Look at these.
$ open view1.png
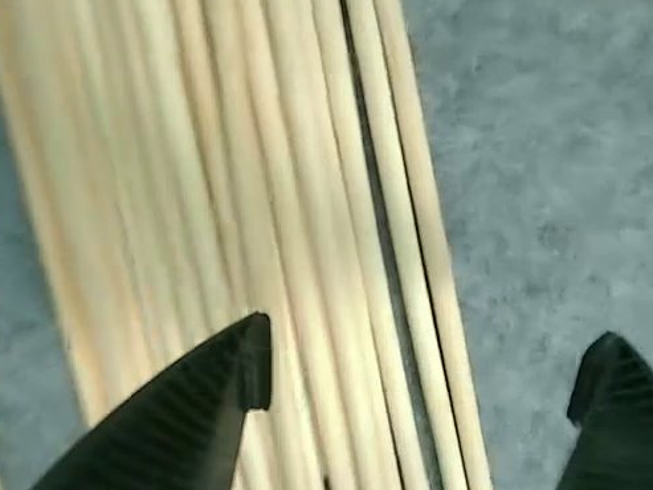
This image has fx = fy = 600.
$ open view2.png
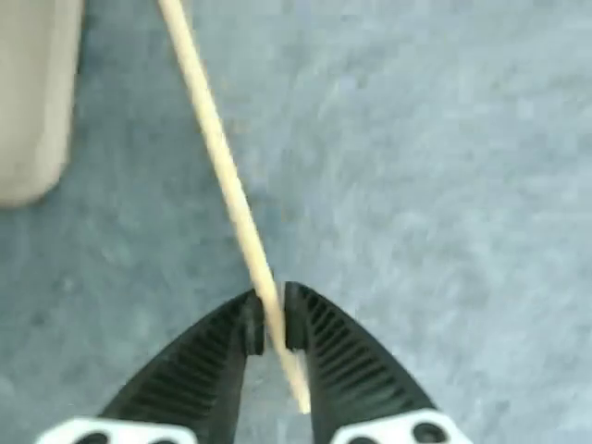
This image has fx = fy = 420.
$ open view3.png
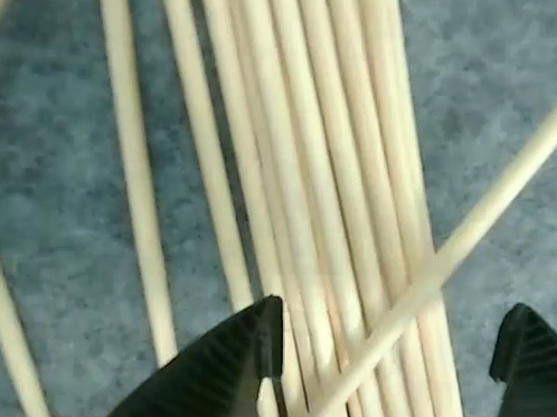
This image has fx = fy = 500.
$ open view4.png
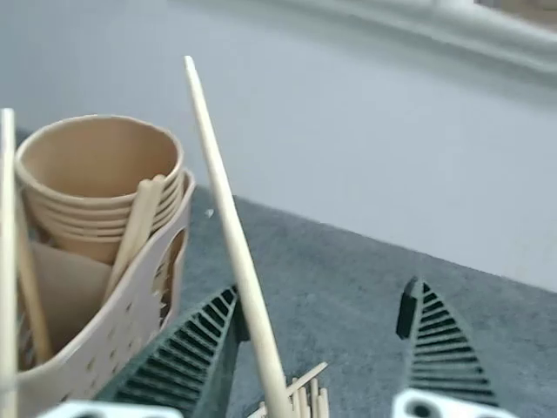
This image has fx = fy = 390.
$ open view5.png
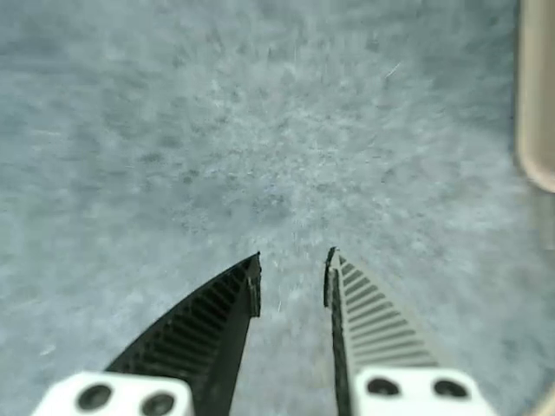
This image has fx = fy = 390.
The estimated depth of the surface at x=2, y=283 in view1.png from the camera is 15.1 cm.
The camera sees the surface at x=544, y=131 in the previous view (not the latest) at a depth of 39.3 cm.
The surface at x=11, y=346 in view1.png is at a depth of 15.3 cm.
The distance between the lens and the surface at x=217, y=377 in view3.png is 10.1 cm.
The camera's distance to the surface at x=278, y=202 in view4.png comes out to 51.7 cm.
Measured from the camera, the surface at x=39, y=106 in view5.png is 14.9 cm away.
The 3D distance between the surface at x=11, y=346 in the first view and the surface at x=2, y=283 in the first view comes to 1.7 cm.
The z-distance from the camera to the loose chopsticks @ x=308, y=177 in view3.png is 14.0 cm.
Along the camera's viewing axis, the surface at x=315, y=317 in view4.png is 39.1 cm out.
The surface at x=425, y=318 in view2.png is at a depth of 14.5 cm.
